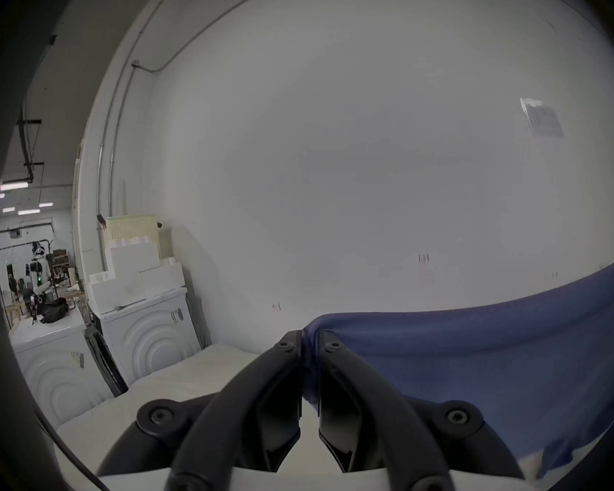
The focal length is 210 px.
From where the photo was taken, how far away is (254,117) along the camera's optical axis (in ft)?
2.870

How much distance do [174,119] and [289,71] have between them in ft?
3.593

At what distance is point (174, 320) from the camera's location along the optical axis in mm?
984

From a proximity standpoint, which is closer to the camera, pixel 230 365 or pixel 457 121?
pixel 457 121

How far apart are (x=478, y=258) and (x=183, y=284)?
59.24 inches

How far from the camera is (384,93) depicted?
2.004 feet

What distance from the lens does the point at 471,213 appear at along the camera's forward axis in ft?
1.798

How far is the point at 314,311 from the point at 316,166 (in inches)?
23.81

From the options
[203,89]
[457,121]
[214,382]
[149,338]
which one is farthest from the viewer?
[203,89]

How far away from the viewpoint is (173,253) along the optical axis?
133.1 centimetres

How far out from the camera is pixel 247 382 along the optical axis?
0.205 feet

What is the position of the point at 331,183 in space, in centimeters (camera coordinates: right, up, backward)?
(9.2, 23.5, -75.8)

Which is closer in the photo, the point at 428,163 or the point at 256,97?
the point at 428,163

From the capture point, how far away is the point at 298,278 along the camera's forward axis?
2.858ft

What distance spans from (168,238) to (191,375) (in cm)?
103.3

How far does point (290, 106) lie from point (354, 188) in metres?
0.486

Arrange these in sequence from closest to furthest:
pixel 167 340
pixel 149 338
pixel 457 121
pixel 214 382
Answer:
pixel 457 121 → pixel 214 382 → pixel 149 338 → pixel 167 340

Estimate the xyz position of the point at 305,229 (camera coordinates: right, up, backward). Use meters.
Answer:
(-0.005, 0.064, -0.827)

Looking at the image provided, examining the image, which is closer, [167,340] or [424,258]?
[424,258]

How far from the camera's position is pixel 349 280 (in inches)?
30.40

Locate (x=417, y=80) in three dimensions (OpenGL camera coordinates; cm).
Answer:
(41.9, 63.1, -54.2)

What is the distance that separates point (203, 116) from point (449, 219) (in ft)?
4.779

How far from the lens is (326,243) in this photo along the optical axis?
79.7cm
